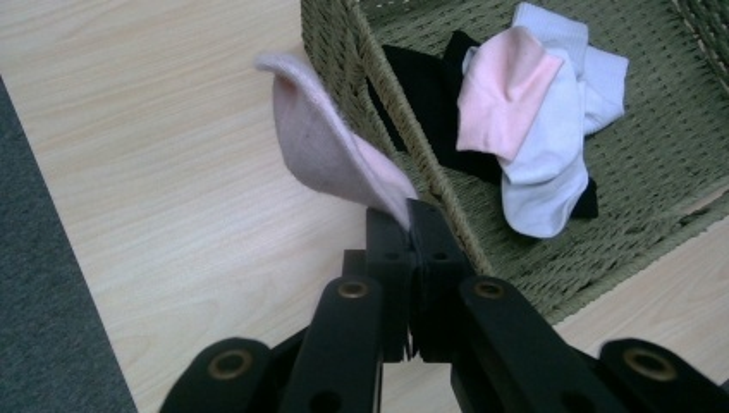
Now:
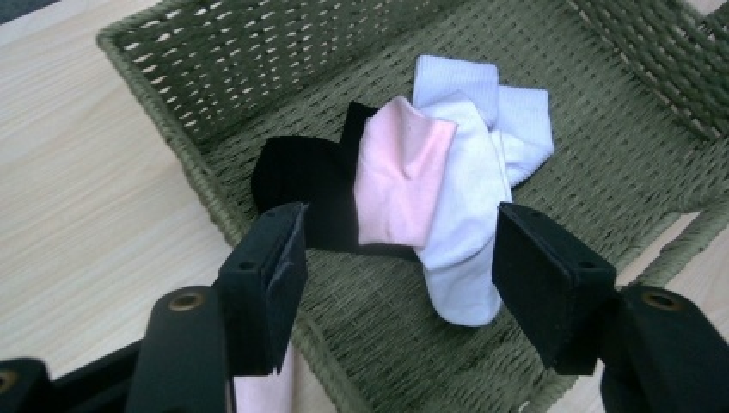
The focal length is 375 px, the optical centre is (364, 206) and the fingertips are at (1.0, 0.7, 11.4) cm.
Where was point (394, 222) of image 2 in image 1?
[492, 135]
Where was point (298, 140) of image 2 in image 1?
[406, 53]
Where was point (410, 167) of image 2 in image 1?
[514, 90]
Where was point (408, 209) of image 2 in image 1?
[505, 126]
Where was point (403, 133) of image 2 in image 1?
[516, 58]
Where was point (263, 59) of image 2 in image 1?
out of view
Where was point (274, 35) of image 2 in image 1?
out of view
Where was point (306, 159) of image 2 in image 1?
[412, 71]
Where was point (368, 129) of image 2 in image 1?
[480, 52]
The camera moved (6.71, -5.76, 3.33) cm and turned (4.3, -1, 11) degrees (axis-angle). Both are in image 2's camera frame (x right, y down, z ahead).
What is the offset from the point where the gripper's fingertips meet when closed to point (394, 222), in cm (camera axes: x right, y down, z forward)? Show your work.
Same point in image 1: (492, 135)
Lens distortion: small
With the camera's turn undone = (492, 135) rotated by (-4.3, 1, -11) degrees = (484, 140)
Disparity in x = 484 - 394 = 90 px
Pixels from centre = 484 - 364 = 120 px
Depth = (focal length * move right - pixels from centre * move ahead) / disparity = (375 * 6.71 - 120 * 3.33) / 90 = (2516.25 - 399.6) / 90 = 2116.65 / 90 = 23.5 cm
Right of the camera = (x - centre x) * depth / focal length = (394 - 364) * 23.5 / 375 = 1.9 cm
Down from the camera = (y - centre y) * depth / focal length = (222 - 206) * 23.5 / 375 = 1.0 cm
From the fingertips = (right, down, depth) - fingertips = (1.9, 1.0, 23.5) - (1.0, 0.7, 11.4) = (0.9, 0.3, 12.1) cm
Between the fingers? no
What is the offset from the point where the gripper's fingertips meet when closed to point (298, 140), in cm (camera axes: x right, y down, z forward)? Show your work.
Same point in image 1: (406, 53)
Lens distortion: small
With the camera's turn undone = (406, 53) rotated by (-4.3, 1, -11) degrees = (385, 79)
Disparity in x = 385 - 298 = 87 px
Pixels from centre = 385 - 364 = 21 px
Depth = (focal length * move right - pixels from centre * move ahead) / disparity = (375 * 6.71 - 21 * 3.33) / 87 = (2516.25 - 69.93) / 87 = 2446.32 / 87 = 28.1 cm
Right of the camera = (x - centre x) * depth / focal length = (298 - 364) * 28.1 / 375 = -4.9 cm
Down from the camera = (y - centre y) * depth / focal length = (140 - 206) * 28.1 / 375 = -4.9 cm
From the fingertips = (right, down, depth) - fingertips = (-4.9, -4.9, 28.1) - (1.0, 0.7, 11.4) = (-5.9, -5.6, 16.7) cm
Between the fingers? no
